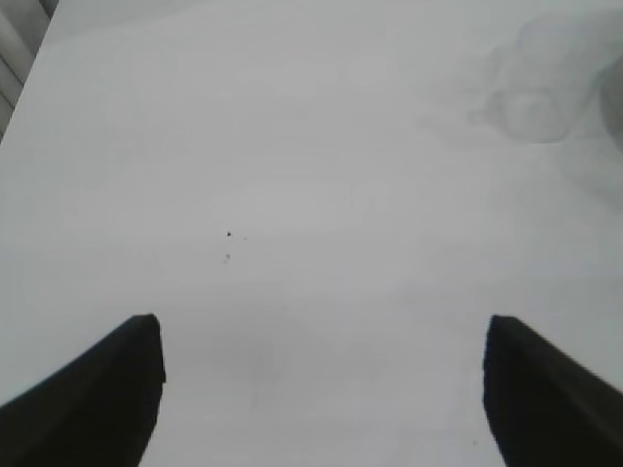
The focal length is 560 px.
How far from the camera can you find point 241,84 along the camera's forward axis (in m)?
0.512

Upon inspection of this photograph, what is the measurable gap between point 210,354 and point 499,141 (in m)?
0.281

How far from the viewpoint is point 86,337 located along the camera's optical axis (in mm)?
381

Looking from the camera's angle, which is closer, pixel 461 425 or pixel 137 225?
pixel 461 425

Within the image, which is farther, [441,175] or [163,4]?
[163,4]

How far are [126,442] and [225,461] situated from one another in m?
0.256

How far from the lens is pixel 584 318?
14.34 inches

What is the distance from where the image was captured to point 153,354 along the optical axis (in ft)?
0.340

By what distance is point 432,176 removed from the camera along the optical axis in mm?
438

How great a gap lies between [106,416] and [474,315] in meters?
0.315

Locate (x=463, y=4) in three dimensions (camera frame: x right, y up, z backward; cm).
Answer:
(15.2, 22.9, -55.8)

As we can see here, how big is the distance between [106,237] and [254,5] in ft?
0.972

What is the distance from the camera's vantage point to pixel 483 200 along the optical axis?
423 millimetres

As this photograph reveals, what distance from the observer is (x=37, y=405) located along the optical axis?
0.084 meters

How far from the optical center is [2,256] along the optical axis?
0.423 m

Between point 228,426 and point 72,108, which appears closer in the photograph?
point 228,426

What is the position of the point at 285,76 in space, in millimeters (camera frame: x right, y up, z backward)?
(-24, 144, -514)

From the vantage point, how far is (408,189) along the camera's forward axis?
433mm

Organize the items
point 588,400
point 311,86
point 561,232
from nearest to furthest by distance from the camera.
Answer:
1. point 588,400
2. point 561,232
3. point 311,86

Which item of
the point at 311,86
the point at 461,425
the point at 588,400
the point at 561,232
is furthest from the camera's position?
the point at 311,86

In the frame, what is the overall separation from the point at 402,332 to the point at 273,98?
0.807 feet

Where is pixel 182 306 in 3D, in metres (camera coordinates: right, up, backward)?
(-0.089, -0.050, -0.388)
